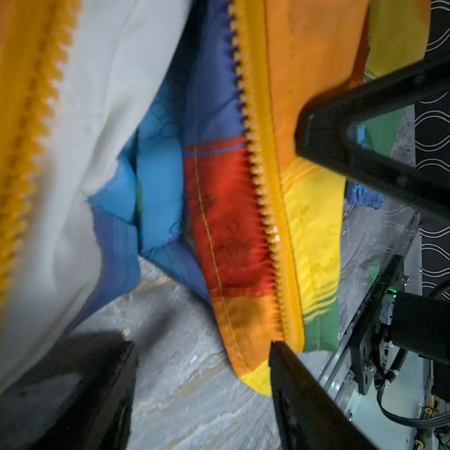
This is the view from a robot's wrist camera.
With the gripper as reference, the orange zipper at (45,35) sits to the left.
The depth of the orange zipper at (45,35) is 4.6 cm.
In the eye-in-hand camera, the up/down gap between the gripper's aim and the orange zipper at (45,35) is 9.4 cm up.
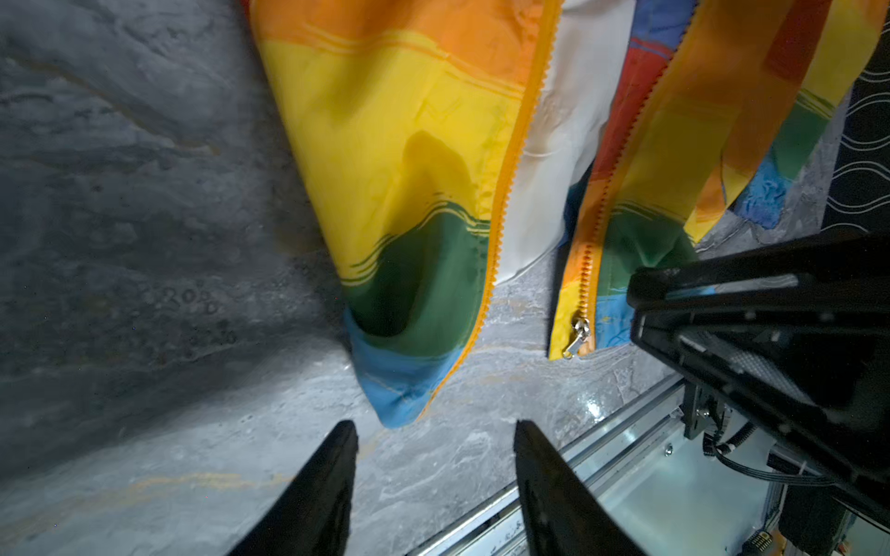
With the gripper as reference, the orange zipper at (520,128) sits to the right.
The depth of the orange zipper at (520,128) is 14.1 cm.
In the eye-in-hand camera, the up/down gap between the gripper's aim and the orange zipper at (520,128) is 7.5 cm up.
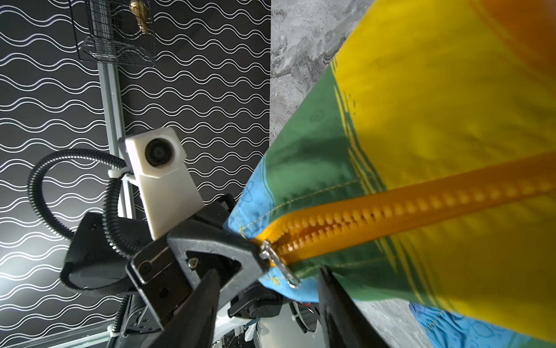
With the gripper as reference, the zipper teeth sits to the right.
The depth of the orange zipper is 8.3 cm.
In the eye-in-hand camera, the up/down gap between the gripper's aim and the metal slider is 0.8 cm up.
